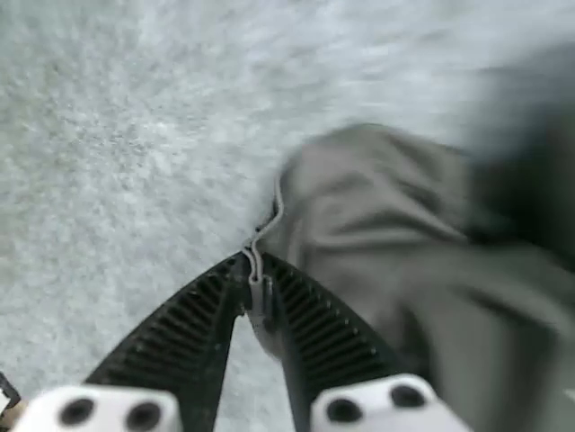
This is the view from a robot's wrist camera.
At what distance from the camera does the spot at pixel (336, 394) appear, in metres?
Answer:
0.076 metres
At what distance from the camera does the spot at pixel (181, 333) appear, in metres?
Answer:
0.095 metres
At what distance from the camera does the spot at pixel (550, 35) appear, in metres?
Answer:
0.117 metres
At what distance from the camera does the spot at pixel (468, 163) appear, in metres?
Answer:
0.133 metres
